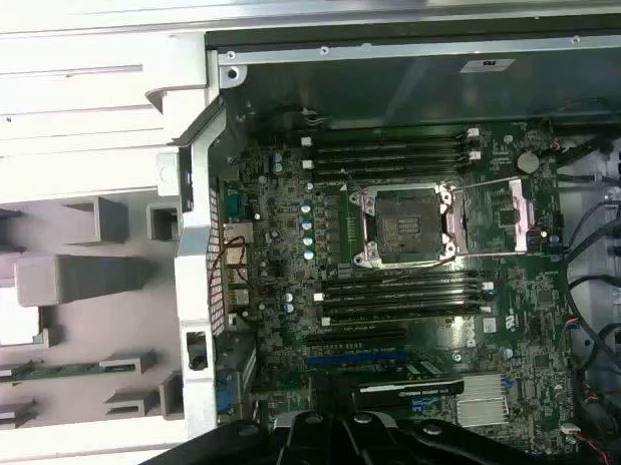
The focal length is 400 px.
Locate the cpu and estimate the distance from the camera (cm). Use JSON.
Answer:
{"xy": [9, 318], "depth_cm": 34.2}

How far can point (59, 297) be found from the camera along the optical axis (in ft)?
0.742

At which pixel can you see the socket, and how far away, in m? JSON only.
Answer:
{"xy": [403, 223], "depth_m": 0.360}

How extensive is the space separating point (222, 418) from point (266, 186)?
7.83 inches

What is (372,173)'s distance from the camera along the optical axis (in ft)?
1.191

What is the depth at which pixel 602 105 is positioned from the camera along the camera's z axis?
34.2cm

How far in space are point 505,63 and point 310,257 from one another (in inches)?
7.98

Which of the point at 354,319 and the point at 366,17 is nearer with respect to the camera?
the point at 354,319

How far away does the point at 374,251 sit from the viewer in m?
0.356

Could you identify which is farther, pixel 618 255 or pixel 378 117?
pixel 618 255

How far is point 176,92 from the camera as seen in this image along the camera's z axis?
213 millimetres

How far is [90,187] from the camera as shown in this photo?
0.373m

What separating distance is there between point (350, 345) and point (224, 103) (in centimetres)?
23.1

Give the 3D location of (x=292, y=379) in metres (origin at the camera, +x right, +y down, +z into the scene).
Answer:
(-0.016, 0.130, 0.349)

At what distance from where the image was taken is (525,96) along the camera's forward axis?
1.032 ft

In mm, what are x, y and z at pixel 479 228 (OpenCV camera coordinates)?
(154, -3, 364)

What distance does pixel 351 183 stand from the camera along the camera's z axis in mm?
362

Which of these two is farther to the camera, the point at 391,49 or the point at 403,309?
the point at 403,309

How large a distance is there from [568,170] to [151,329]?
42.5cm
